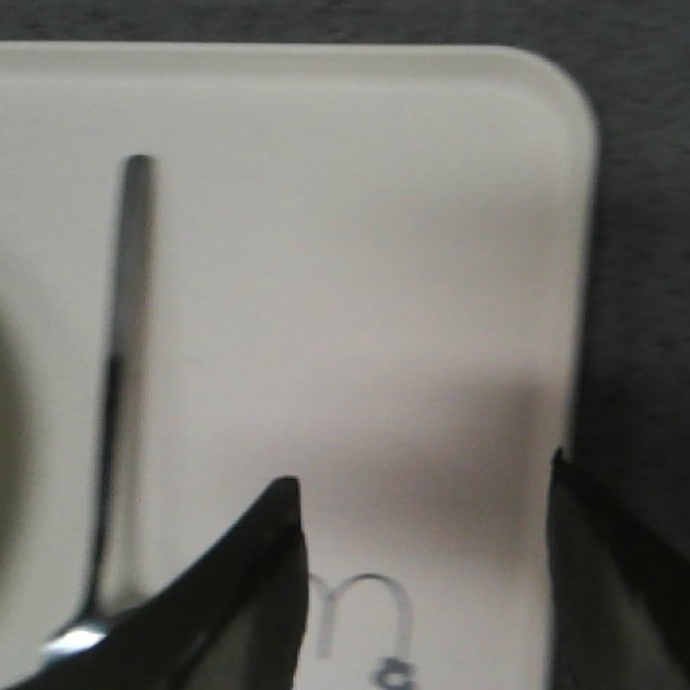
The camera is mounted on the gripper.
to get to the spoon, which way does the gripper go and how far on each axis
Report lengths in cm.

9.5 centimetres to the left, 7.9 centimetres down and 6.2 centimetres forward in the gripper frame.

